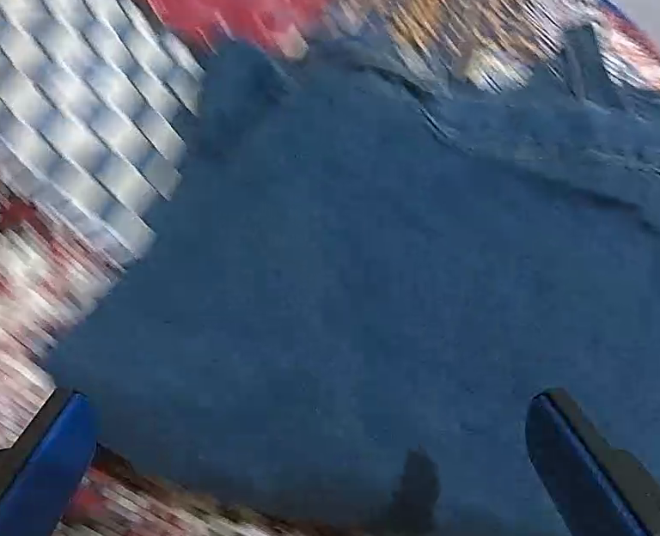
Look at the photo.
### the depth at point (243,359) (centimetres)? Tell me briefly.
Estimated at 16.6 cm.

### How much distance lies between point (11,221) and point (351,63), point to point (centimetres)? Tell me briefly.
Looks like 16.9 cm.

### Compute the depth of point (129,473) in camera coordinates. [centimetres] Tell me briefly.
Its depth is about 15.0 cm.

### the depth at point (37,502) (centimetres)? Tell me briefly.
Roughly 7.9 cm from the viewpoint.

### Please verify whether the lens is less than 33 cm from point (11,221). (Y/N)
Y.

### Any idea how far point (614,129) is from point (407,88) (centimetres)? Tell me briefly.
12.8 cm

